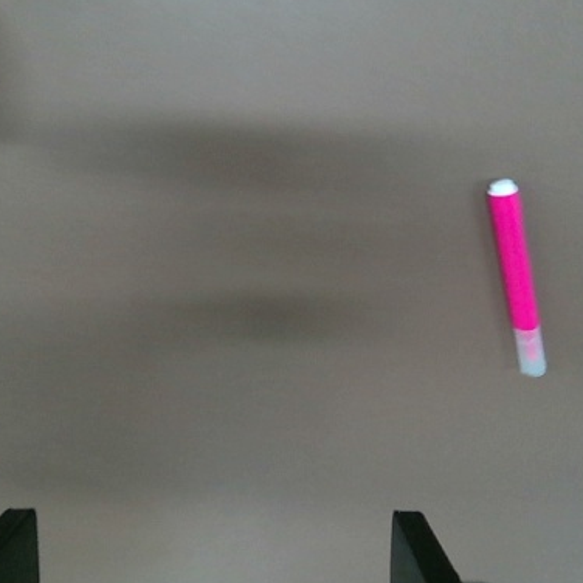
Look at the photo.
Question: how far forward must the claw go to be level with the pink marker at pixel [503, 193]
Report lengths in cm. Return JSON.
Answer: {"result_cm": 18.6}

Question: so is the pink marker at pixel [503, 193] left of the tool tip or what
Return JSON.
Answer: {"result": false}

